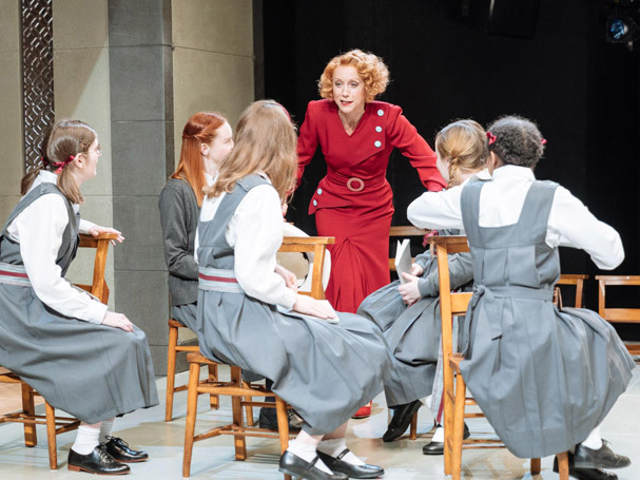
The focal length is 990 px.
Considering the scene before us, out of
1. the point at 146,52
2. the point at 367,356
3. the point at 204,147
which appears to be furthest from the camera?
the point at 146,52

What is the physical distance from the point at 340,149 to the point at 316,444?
1544mm

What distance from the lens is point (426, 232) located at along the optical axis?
153 inches

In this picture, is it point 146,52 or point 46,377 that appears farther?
point 146,52

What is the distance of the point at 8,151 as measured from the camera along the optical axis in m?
5.46

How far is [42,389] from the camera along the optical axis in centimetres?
328

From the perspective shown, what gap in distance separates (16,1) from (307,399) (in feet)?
11.3

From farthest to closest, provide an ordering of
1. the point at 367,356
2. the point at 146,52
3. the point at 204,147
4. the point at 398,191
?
the point at 398,191 → the point at 146,52 → the point at 204,147 → the point at 367,356

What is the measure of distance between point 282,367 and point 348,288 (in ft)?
4.24

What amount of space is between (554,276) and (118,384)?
1.45 meters

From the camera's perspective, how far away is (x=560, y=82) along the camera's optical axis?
7201 millimetres

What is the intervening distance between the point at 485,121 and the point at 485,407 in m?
4.61

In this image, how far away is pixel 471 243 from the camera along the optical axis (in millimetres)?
2959

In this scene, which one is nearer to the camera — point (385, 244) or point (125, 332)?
point (125, 332)

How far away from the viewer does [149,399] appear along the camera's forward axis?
3.33 metres

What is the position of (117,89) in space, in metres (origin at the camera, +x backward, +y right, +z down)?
(-5.12, -1.05, -0.78)

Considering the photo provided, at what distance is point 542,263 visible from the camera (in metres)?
2.86

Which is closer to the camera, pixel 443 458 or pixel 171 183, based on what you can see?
pixel 443 458

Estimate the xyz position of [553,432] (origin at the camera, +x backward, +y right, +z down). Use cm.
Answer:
(-279, 66, 54)

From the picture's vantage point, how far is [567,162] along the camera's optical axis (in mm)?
7259

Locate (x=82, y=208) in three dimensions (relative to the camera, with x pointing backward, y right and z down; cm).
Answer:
(-524, -126, -17)

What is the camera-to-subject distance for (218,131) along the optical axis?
4.12 metres

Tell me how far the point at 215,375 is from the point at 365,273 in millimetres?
780
